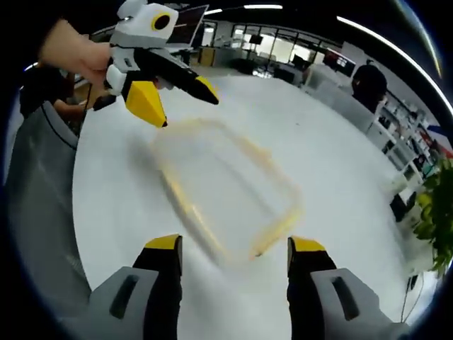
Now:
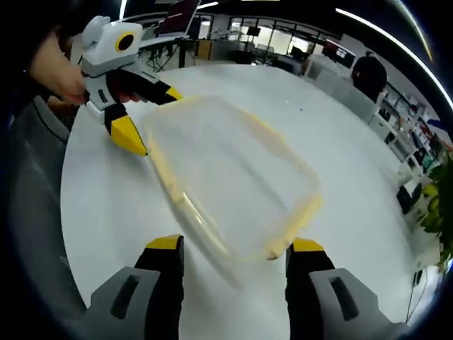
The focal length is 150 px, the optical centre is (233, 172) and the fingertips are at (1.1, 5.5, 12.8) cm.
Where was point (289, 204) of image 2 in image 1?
[274, 211]
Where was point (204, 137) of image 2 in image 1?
[204, 153]
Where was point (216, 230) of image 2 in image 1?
[212, 232]
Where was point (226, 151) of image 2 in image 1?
[223, 165]
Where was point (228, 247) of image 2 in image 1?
[221, 247]
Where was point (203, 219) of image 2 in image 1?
[201, 220]
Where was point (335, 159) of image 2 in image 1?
[327, 170]
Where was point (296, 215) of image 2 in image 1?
[279, 221]
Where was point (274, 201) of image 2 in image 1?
[262, 209]
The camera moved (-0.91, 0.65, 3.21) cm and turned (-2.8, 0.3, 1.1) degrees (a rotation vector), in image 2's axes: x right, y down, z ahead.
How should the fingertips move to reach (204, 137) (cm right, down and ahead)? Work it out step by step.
Same point in image 1: (204, 153)
Lens distortion: small
With the camera's turn undone = (204, 153) rotated by (2.8, -0.3, -1.1) degrees = (203, 146)
Disparity in y = 146 − 137 = 9 px, too small to triangulate
Depth by eye ≈ 23.2 cm
Right of the camera ≈ -4.6 cm
Down from the camera ≈ -5.6 cm
Offset = (right, down, depth) − fingertips = (-4.6, -5.6, 23.2) − (1.1, 5.5, 12.8) = (-5.7, -11.1, 10.4) cm
Would closing now pinch that exact spot? no
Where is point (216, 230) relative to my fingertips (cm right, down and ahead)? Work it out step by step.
Same point in image 1: (212, 232)
Lens distortion: small
With the camera's turn undone = (212, 232) rotated by (2.8, -0.3, -1.1) degrees = (213, 224)
Disparity in y = 224 − 230 = -6 px, too small to triangulate
Depth by eye ≈ 14.7 cm
Right of the camera ≈ -1.7 cm
Down from the camera ≈ 6.0 cm
Offset = (right, down, depth) − fingertips = (-1.7, 6.0, 14.7) − (1.1, 5.5, 12.8) = (-2.8, 0.5, 1.9) cm
Would closing now pinch that exact spot? no
